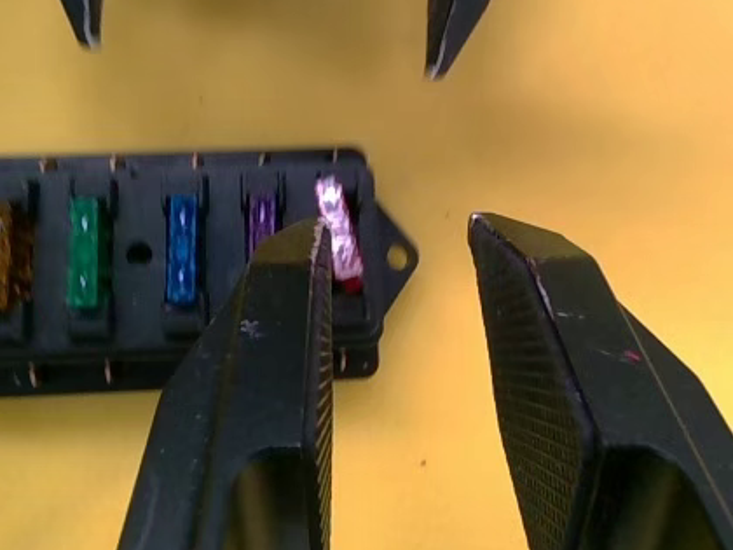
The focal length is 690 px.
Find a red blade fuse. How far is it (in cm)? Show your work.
Location: (328, 189)
Endpoints: (326, 176), (353, 292)
Size in the image = √((353 - 326)² + (292 - 176)²) = 119 px
Physical size ≈ 2.4 cm
Depth = focal length · physical size / size in the image = 690 · 2.4 / 119 = 13.9 cm
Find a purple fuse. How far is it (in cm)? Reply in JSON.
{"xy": [262, 205], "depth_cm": 13.7}
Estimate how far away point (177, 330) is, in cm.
13.0
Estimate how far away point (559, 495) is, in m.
0.07
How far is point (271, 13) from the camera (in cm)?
17.3
